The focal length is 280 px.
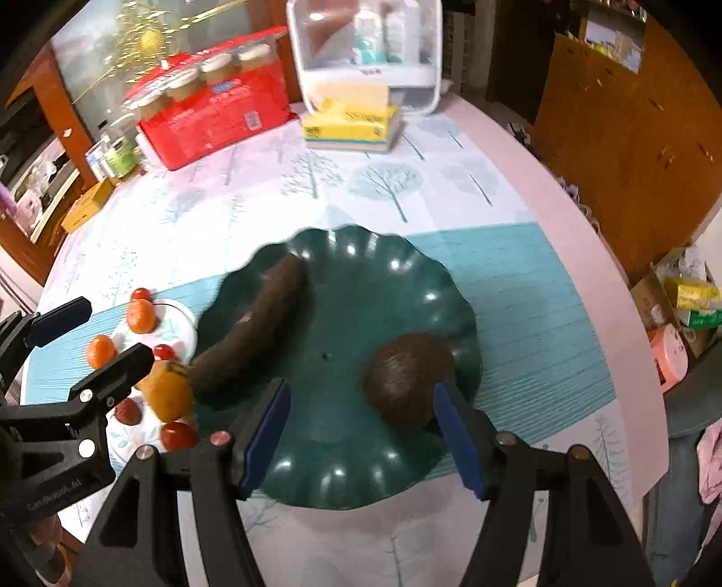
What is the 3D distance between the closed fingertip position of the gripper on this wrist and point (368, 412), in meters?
0.08

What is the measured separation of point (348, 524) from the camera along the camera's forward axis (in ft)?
0.54

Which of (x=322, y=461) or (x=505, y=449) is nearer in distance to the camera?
(x=505, y=449)

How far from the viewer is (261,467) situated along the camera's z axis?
6.9cm

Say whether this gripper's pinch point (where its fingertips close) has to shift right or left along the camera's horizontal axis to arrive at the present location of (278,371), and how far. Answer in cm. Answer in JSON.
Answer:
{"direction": "left", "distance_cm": 7.0}

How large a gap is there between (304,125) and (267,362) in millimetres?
351

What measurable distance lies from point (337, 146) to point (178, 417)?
408 mm

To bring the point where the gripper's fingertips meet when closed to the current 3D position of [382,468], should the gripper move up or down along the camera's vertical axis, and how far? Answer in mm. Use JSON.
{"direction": "down", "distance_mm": 72}

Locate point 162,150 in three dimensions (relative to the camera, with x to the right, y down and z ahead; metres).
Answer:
(-0.390, -0.312, 0.363)

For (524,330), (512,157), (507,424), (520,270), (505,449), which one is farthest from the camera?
(512,157)

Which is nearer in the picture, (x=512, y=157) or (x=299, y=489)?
(x=299, y=489)

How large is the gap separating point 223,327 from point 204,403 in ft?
0.24

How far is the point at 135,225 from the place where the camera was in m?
0.35

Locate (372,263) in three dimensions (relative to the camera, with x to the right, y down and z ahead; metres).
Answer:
(0.010, -0.043, 0.251)

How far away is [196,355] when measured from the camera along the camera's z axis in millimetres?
210

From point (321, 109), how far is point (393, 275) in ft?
0.99

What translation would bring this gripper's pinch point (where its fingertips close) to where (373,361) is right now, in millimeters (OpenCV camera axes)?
(7, -3, 50)

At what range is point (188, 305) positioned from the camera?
264mm

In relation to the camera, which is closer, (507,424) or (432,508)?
(432,508)

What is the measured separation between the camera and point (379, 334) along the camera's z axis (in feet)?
0.74

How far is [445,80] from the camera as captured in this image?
463mm

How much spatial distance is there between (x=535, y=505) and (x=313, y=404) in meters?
0.21

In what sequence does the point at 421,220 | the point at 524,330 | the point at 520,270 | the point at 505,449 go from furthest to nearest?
the point at 421,220 → the point at 520,270 → the point at 524,330 → the point at 505,449

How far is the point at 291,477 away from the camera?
0.556ft

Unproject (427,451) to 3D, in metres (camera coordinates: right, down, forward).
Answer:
(0.045, 0.097, 0.168)

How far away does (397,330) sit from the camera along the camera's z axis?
0.734 feet

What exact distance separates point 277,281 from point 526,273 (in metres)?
0.25
